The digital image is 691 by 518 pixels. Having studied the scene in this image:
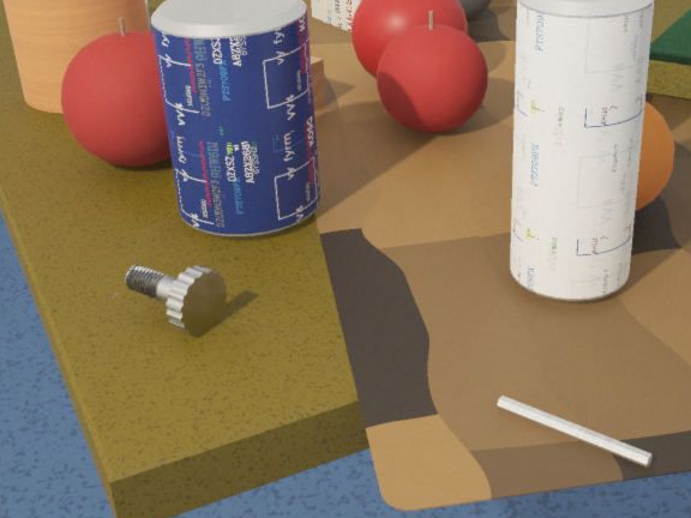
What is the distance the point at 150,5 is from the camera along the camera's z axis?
0.890 meters

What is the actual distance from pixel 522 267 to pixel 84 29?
347 mm

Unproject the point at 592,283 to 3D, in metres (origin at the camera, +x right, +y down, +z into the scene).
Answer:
(0.106, 0.011, 0.446)

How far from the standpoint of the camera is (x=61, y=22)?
2.141ft

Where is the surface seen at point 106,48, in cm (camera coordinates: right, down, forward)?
(-13.0, -11.4, 56.8)

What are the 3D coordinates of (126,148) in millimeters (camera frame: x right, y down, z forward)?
(-120, -61, 572)

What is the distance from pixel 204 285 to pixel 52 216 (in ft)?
0.499

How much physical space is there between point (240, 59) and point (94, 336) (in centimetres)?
13.9

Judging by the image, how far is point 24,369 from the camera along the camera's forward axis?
176.9 cm

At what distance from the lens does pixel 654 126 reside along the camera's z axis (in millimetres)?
491

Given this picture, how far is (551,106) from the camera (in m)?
0.410

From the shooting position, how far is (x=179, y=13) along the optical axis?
485mm

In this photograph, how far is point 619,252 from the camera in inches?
17.51

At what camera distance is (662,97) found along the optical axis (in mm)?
652

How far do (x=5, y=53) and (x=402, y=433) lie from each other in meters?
0.544

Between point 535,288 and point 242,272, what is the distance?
13.8cm

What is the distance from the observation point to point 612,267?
446 mm
